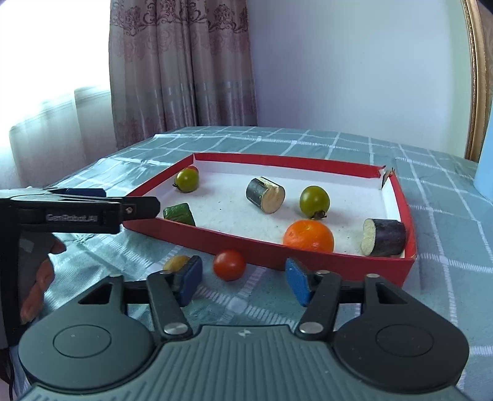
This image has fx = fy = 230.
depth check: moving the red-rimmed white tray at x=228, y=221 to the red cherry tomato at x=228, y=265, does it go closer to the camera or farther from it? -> closer
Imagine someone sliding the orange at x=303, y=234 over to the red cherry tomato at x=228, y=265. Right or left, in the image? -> left
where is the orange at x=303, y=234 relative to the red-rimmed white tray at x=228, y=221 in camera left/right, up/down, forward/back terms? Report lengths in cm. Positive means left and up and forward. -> (-6.8, -0.5, -7.9)
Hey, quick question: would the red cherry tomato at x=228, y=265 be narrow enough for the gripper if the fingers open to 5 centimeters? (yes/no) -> Yes
